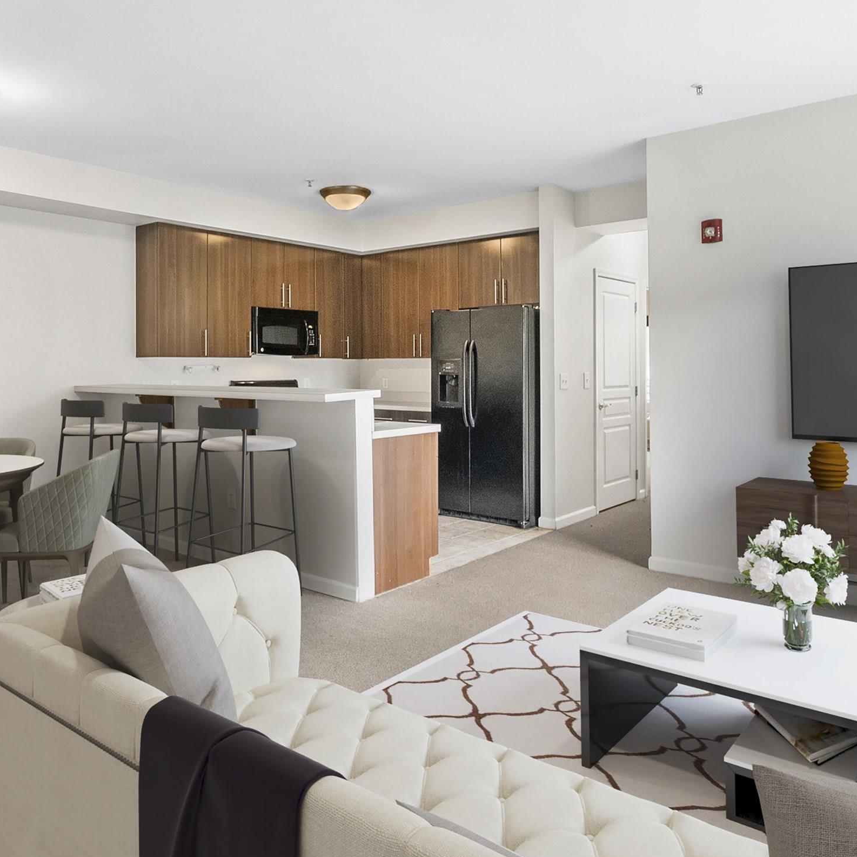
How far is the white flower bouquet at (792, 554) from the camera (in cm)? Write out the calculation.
Edge pixels: (738, 559), (845, 559)
Actual size ≈ 31.7 cm
Apparent size = 845 − 738 = 107 px
Focal length ≈ 790 px
Distance = focal length × actual size ÷ apparent size = 790 × 31.7 ÷ 107 = 234.0 cm
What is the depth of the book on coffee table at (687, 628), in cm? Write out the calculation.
Edge pixels: (632, 624), (723, 642)
Actual size ≈ 28.0 cm
Apparent size = √((723 − 632)² + (642 − 624)²) = 93 px
Distance = focal length × actual size ÷ apparent size = 790 × 28.0 ÷ 93 = 237.8 cm
